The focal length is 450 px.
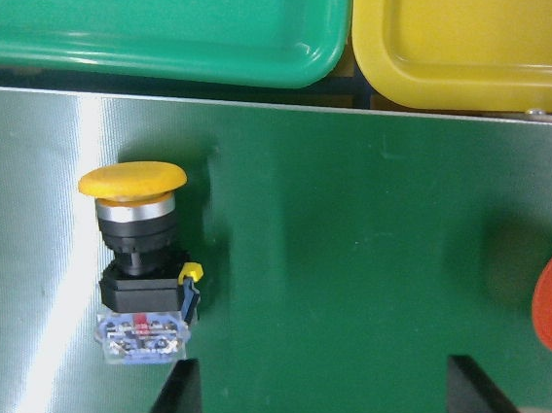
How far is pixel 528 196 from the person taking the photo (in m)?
0.189

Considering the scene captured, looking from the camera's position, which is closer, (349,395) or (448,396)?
(448,396)

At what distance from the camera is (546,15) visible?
0.236 metres

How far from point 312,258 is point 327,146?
4.8cm

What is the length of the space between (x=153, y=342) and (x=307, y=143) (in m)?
0.100

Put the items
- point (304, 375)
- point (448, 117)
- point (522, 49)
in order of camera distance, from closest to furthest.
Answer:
point (448, 117) → point (304, 375) → point (522, 49)

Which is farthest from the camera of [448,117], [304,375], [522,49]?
[522,49]

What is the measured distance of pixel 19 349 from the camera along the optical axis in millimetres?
206

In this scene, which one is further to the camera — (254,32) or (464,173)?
(254,32)

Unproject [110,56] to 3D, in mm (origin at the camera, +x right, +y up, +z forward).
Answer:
(-79, 72, 220)

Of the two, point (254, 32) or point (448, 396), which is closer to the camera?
point (448, 396)

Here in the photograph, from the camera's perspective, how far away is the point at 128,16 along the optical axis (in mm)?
238

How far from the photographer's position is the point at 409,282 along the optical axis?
0.197m

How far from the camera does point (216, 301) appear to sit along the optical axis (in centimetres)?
20.0

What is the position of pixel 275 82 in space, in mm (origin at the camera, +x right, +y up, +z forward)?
(0, 61, 221)

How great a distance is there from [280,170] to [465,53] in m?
0.131

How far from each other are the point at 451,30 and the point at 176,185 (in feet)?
0.553

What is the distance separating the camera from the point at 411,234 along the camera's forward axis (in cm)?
19.3

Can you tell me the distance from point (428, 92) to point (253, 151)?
0.094m

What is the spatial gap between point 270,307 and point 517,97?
15.6 cm

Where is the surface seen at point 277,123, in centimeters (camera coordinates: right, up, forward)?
(0.1, 3.4, 18.4)

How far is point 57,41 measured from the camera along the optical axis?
8.97 inches

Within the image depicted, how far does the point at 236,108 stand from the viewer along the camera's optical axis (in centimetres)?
18.3
